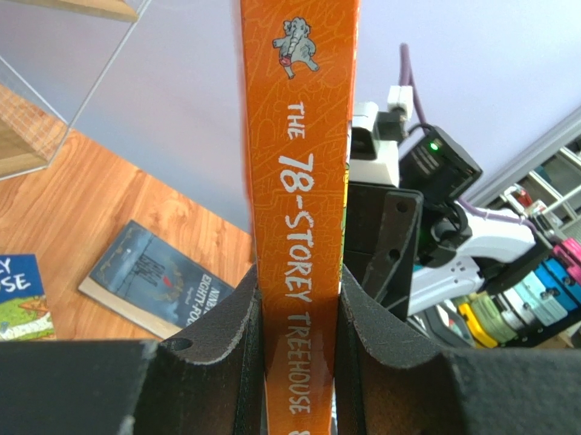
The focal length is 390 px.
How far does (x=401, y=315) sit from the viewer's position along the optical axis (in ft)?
0.941

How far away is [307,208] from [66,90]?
2.237ft

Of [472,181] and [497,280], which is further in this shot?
[497,280]

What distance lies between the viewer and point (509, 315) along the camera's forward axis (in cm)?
356.9

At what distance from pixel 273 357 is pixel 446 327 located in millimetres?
3711

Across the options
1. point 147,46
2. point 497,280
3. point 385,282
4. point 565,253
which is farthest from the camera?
point 565,253

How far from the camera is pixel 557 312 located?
3.424m

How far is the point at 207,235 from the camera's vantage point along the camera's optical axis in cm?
71.0

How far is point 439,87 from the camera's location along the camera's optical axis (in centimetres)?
70.4

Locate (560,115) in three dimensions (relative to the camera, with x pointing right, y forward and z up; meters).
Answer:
(0.535, 0.754, 0.203)

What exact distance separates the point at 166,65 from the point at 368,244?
499 mm

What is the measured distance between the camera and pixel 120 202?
2.003ft

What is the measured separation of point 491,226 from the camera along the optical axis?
1.544ft

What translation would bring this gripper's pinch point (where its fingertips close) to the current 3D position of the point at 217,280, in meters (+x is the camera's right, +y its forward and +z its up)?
(-0.118, 0.469, -0.079)

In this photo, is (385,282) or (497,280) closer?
(385,282)

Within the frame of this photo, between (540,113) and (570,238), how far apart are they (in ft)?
12.014

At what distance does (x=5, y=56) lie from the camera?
1.958ft

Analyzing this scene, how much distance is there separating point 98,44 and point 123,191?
226 millimetres

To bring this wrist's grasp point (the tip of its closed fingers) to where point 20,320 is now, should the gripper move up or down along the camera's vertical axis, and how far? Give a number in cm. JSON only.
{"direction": "down", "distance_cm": 7.6}

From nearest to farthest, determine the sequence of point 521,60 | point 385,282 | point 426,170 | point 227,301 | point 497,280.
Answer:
point 227,301, point 385,282, point 426,170, point 497,280, point 521,60

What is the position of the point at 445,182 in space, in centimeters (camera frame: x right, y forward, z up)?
(13.2, 32.8, 2.9)

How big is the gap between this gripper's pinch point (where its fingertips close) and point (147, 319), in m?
0.395

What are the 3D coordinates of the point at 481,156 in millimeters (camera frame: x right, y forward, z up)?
(396, 798, 126)

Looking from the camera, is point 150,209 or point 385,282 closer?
point 385,282

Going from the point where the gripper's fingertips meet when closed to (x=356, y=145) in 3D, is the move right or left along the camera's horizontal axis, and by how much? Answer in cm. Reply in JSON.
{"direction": "right", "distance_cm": 4.2}

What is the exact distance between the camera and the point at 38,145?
1.871 ft

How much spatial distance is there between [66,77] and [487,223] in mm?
655
